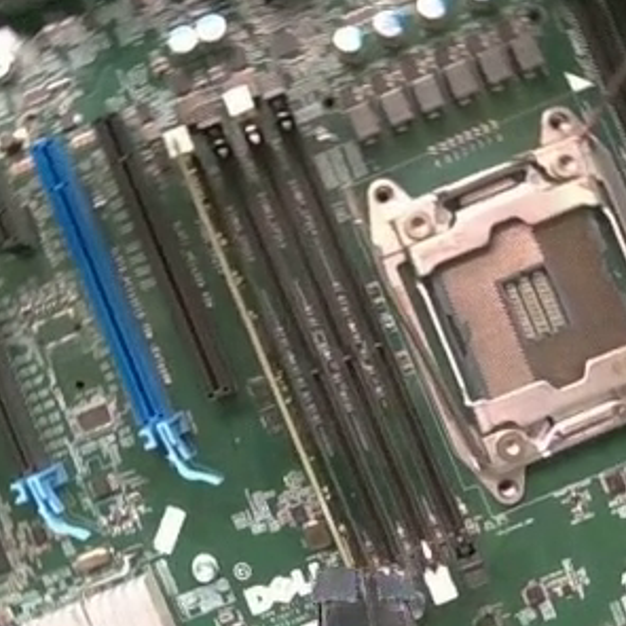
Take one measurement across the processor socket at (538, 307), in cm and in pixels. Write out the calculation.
Actual span: about 8.4 cm
Edge pixels: (483, 171), (592, 438)
Span in the image = sqrt((592 - 483)^2 + (438 - 171)^2) = 288 px
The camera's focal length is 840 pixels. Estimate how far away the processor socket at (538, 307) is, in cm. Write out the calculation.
Distance from the camera = focal length * actual span / span in the image = 840 * 8.4 / 288 = 24.5 cm
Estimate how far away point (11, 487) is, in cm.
23.9
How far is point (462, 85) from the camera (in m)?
0.24
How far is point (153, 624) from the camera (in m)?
0.24
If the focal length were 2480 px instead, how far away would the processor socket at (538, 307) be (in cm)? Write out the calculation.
Distance from the camera = focal length * actual span / span in the image = 2480 * 8.4 / 288 = 72.3 cm
